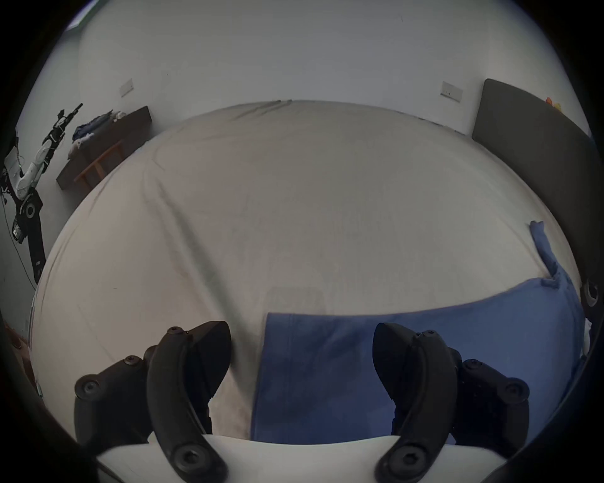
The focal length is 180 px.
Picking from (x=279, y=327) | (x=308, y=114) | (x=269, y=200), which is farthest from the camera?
(x=308, y=114)

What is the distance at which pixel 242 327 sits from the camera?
4.50 inches

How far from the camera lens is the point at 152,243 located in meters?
0.168

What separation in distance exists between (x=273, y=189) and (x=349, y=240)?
0.117 metres

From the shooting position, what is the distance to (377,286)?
0.434 feet

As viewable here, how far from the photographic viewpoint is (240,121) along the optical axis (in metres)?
0.501

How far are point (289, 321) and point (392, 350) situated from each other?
2.75 inches

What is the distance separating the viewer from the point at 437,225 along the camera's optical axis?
175 millimetres

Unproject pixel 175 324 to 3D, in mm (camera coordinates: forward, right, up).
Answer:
(112, -103, -67)

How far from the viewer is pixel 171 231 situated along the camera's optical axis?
179mm

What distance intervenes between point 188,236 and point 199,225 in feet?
0.060

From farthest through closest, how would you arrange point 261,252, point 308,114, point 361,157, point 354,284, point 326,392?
point 308,114 > point 361,157 > point 261,252 > point 354,284 > point 326,392

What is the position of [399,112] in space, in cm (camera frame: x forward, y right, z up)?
(73.5, 54.8, 73.4)

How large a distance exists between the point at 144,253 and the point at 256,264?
0.148 metres

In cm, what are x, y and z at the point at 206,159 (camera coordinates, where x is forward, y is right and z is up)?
(30.6, -19.6, 16.9)

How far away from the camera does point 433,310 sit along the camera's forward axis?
0.114 metres

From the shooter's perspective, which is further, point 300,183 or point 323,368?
point 300,183

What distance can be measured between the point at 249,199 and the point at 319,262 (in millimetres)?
121

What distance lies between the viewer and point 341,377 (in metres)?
0.091

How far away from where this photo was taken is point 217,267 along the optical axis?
0.147 metres

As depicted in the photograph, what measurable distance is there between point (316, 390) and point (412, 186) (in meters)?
0.272

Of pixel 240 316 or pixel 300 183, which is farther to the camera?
pixel 300 183

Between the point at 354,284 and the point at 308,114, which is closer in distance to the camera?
the point at 354,284
